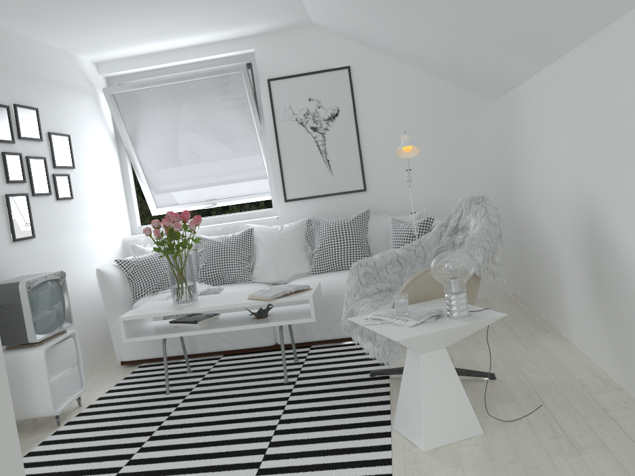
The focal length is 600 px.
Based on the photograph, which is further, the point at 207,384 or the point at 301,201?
the point at 301,201

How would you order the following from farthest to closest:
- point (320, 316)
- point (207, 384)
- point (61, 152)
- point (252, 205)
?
1. point (252, 205)
2. point (61, 152)
3. point (320, 316)
4. point (207, 384)

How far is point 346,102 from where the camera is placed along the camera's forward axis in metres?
5.13

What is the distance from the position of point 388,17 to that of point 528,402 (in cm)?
243

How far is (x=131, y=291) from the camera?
15.3 feet

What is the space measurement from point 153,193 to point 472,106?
309 centimetres

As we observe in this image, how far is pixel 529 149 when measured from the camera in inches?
159

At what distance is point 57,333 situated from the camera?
11.7 feet

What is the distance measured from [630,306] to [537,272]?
1674 millimetres

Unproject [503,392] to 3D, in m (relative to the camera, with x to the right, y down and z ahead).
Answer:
(0.92, 0.77, 3.00)

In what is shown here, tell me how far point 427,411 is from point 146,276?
9.31ft

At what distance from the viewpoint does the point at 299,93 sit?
5.16 meters

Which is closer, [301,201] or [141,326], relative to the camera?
[141,326]

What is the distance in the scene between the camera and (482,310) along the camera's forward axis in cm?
258

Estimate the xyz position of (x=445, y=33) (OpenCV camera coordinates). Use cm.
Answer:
(77, -123, 360)

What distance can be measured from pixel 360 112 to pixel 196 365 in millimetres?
2484

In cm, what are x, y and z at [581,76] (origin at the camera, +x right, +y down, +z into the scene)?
(125, -76, 285)

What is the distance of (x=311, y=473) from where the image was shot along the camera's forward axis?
2427 millimetres

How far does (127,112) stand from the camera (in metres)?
5.37

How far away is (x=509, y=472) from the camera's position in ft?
7.31

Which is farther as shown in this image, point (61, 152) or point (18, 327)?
point (61, 152)

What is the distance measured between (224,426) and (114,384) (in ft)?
4.53

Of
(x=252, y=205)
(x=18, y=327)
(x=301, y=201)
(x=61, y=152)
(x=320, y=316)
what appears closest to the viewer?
(x=18, y=327)
